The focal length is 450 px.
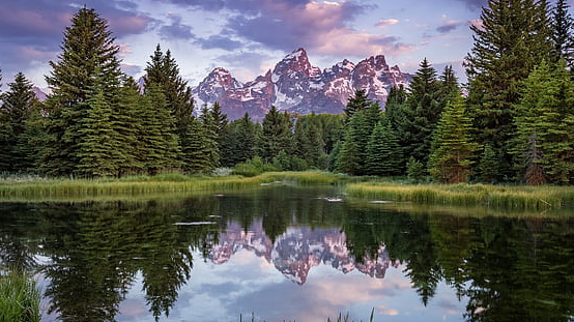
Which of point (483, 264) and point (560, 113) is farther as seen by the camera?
point (560, 113)

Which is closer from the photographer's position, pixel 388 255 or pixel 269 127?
pixel 388 255

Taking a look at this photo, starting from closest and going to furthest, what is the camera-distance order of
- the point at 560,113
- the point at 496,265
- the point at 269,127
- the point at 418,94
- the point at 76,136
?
1. the point at 496,265
2. the point at 560,113
3. the point at 76,136
4. the point at 418,94
5. the point at 269,127

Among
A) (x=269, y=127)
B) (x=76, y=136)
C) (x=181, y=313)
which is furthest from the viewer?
(x=269, y=127)

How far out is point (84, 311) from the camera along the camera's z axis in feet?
20.3

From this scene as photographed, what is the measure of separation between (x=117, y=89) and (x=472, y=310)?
33.4 metres

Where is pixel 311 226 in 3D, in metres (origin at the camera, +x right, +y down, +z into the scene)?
(0.88, 2.42, 16.73)

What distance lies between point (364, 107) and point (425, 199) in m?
41.7

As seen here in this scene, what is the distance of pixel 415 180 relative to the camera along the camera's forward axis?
37.6 m

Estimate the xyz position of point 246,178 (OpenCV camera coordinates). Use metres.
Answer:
(-4.26, 1.83, 46.17)

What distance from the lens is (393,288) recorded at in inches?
331

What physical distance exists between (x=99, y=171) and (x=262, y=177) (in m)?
23.8

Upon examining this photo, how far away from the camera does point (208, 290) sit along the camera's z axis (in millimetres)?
7926

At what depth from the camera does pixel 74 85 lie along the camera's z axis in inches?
1406

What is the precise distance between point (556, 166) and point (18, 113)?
142 ft

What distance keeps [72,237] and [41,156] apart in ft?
82.0

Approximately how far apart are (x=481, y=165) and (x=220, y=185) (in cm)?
2036

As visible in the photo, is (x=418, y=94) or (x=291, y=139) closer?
(x=418, y=94)

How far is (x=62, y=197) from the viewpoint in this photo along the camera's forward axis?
2513 centimetres

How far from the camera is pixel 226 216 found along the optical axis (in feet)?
61.2

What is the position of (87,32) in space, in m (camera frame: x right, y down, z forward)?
(-16.37, -10.51, 36.44)

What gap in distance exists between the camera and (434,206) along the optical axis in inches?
919

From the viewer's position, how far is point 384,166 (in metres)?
43.0
